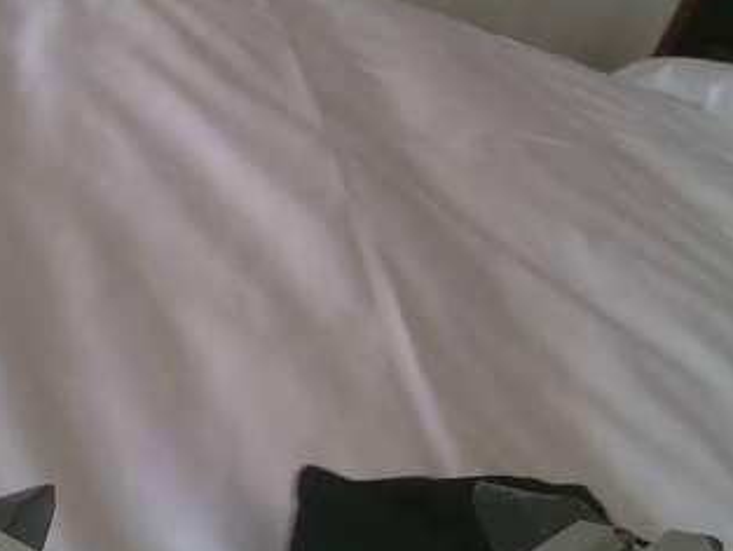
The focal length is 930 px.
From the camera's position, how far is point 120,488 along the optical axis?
29.3 centimetres

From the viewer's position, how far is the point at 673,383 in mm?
516

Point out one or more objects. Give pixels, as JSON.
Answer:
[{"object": "shirt", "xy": [401, 517]}]

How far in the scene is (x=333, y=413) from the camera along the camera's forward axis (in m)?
0.367

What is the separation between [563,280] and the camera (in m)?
0.591

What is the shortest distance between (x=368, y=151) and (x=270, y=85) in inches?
3.91

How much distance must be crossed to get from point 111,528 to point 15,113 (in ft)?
1.068

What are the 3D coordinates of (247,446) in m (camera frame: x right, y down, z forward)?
(-0.044, 0.062, 0.334)

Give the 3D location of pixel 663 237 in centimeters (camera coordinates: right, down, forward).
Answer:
(22.0, -2.8, 73.9)

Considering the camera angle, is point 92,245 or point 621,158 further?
point 621,158

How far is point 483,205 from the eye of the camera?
0.658 m

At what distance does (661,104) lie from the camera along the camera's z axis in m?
1.324

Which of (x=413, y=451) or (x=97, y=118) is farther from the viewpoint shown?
(x=97, y=118)

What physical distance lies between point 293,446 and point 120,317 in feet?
0.311

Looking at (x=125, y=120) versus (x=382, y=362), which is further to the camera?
(x=125, y=120)

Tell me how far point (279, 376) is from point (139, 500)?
3.91 inches

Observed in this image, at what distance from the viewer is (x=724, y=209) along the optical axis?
0.875m

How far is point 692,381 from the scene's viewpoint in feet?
1.728
